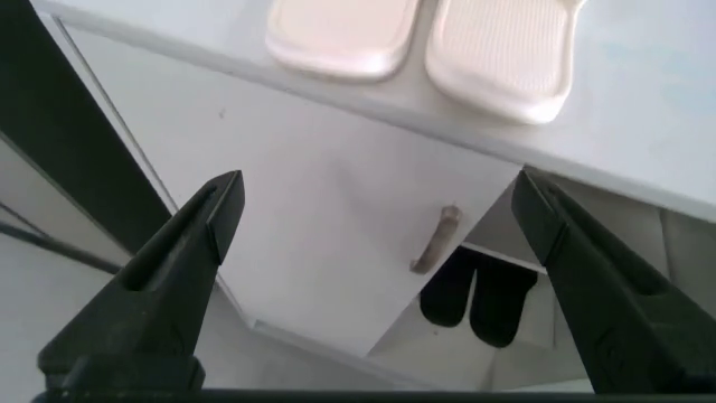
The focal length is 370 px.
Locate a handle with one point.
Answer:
(435, 237)

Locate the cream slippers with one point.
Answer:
[492, 56]

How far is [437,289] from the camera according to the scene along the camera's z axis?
1.963 feet

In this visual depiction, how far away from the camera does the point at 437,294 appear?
591 mm

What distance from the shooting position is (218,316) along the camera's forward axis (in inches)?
33.84

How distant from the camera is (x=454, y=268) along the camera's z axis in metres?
0.62
